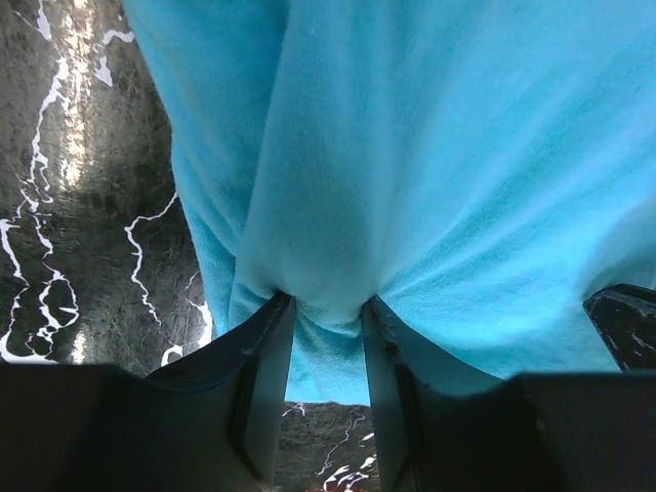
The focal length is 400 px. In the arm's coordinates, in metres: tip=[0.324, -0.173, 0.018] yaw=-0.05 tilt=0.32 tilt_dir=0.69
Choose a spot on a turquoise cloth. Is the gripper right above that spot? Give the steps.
Turquoise cloth: at (445, 158)
Where the gripper would land: (324, 301)
Error right in the image ≈ 0.035 m
Error up in the image ≈ 0.056 m
Image right, in the arm's axes = (cos(yaw), sin(yaw)) = (cos(-0.05), sin(-0.05)) = (0.999, -0.050)
Image up, in the arm's axes = (-sin(yaw), cos(yaw)) = (0.050, 0.999)
Move = error right · image right + error up · image up = 0.035 · (0.999, -0.050) + 0.056 · (0.050, 0.999) = (0.038, 0.054) m
New position = tip + move = (0.324, -0.173) + (0.038, 0.054) = (0.362, -0.119) m
Distance to move = √(0.038² + 0.054²) = 0.066 m
Lined up (within 0.02 m)? 0.066 ≥ 0.02, so no
